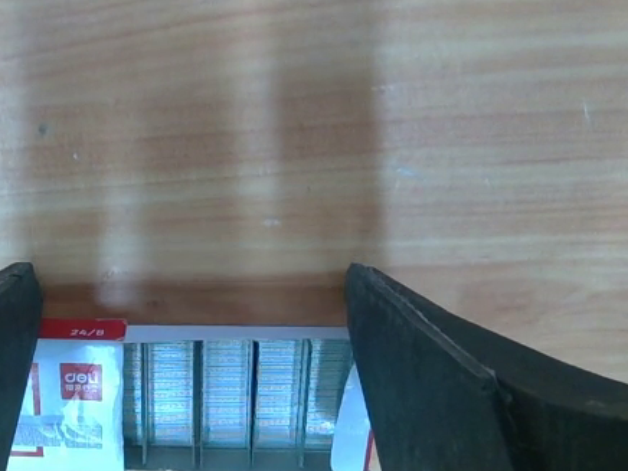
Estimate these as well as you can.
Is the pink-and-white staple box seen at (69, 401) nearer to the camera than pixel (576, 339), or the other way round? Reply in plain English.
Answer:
The nearer to the camera, of pixel (576, 339) and the pink-and-white staple box seen at (69, 401), is the pink-and-white staple box seen at (69, 401).
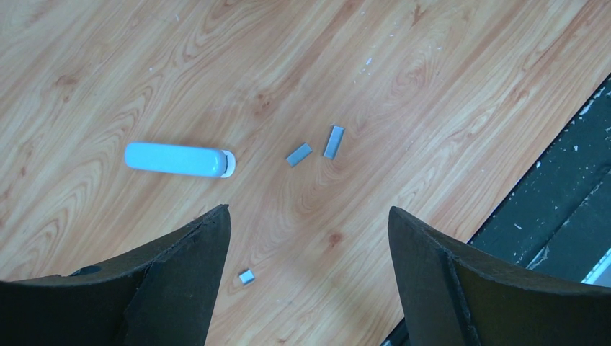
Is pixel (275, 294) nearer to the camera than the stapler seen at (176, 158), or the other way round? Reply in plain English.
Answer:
The nearer to the camera, of the stapler seen at (176, 158) and pixel (275, 294), is the stapler seen at (176, 158).
